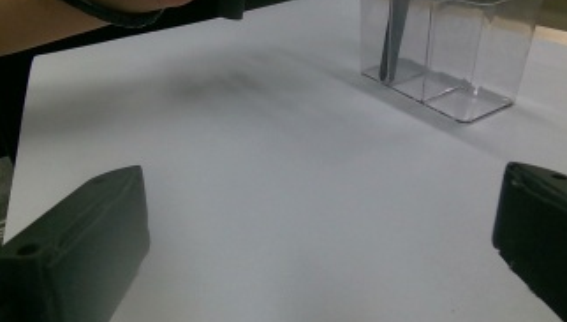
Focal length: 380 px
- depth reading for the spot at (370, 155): 258 mm
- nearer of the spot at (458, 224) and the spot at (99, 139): the spot at (458, 224)
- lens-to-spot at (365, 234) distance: 202 mm
